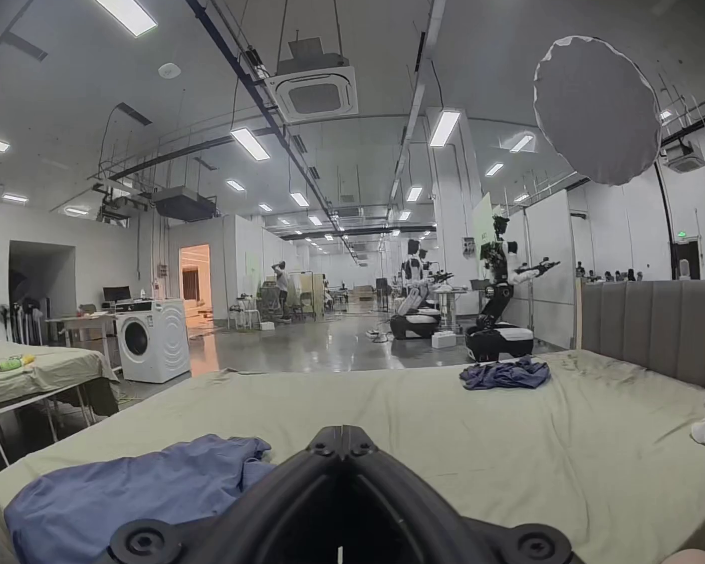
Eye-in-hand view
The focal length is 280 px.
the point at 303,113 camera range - 352.7 cm
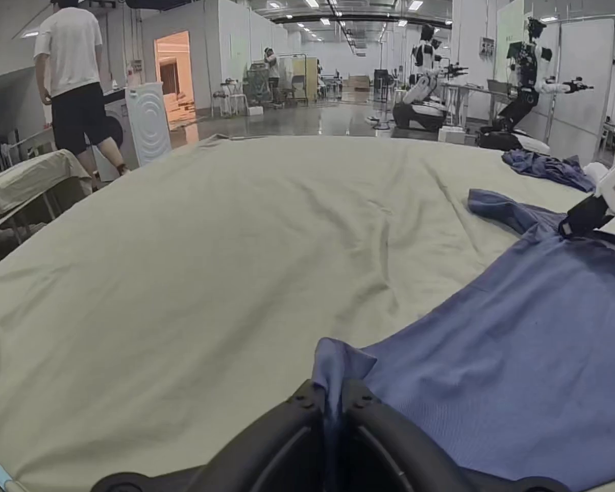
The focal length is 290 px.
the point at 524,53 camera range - 170.8 cm
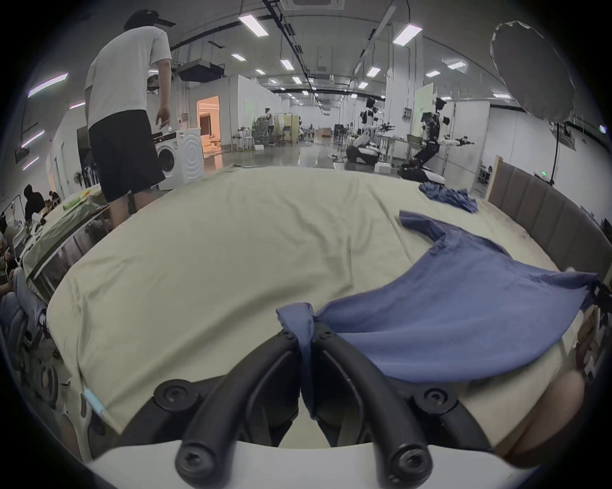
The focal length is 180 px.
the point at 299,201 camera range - 52.4 cm
